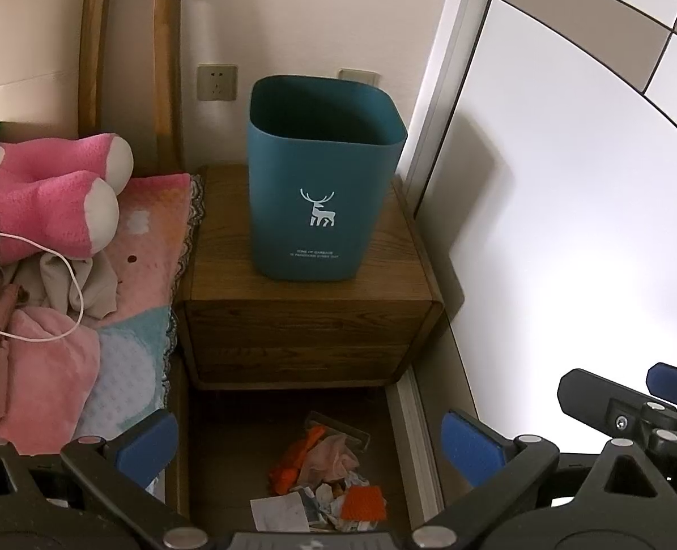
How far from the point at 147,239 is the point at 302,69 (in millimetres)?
460

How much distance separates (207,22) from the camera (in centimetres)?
67.5

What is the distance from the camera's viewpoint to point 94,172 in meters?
0.59

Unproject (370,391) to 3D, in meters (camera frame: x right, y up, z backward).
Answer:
(0.091, -0.319, -1.129)

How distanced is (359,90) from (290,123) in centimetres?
13.3

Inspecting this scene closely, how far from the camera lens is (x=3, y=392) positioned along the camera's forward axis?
0.36 metres

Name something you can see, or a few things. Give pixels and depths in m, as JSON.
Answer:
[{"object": "bedside cabinet", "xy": [309, 296], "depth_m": 0.750}, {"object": "pink plush toy", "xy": [49, 189], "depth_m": 0.486}, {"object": "teal bin", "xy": [323, 177], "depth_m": 0.556}]

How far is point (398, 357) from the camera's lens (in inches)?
37.79

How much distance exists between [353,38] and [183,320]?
648mm

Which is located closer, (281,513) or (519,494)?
(519,494)

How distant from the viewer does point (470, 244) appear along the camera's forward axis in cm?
82.0

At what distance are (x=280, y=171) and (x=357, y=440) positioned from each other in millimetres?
742

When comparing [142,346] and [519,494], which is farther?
[142,346]

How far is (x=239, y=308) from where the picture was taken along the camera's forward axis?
2.417ft

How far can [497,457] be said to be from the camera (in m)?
0.10

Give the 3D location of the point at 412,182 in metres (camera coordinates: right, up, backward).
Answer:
(0.185, 0.234, -1.026)

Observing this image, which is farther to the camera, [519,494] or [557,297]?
[557,297]

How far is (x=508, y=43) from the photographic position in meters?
0.63
